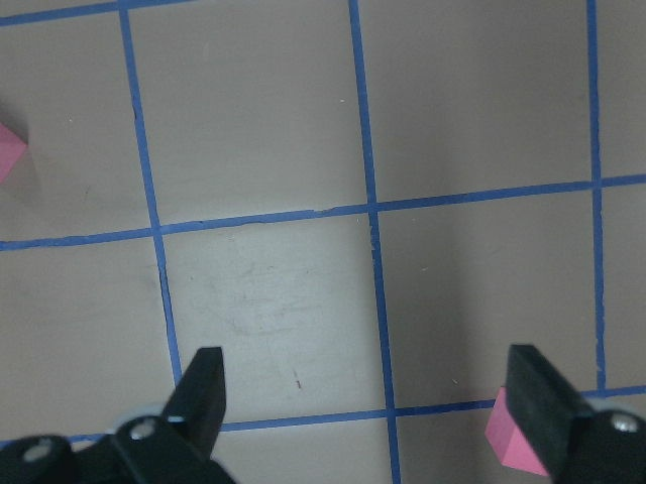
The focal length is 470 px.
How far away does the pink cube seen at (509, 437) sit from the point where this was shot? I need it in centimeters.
48.6 cm
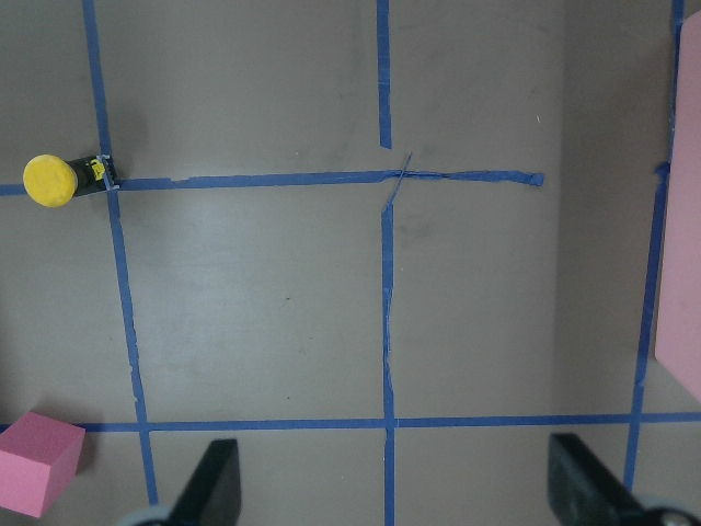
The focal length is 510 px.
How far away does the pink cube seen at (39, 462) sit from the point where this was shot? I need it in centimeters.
44.6 cm
